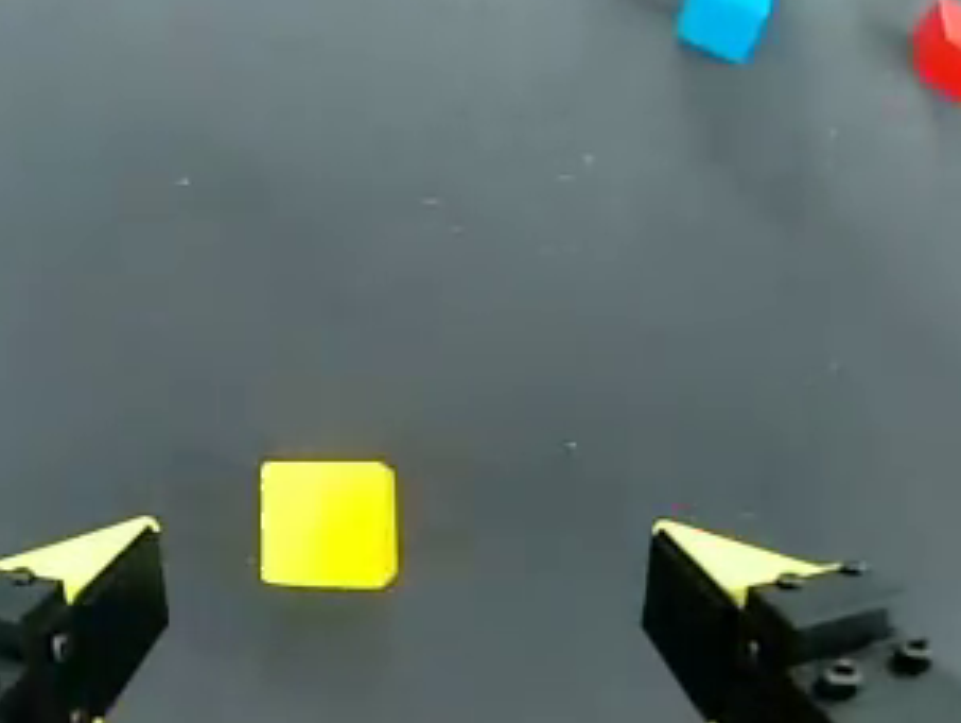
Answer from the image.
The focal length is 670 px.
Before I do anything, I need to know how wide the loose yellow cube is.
1.3 inches, roughly.
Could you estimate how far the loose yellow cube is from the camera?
Its depth is about 6.0 inches.
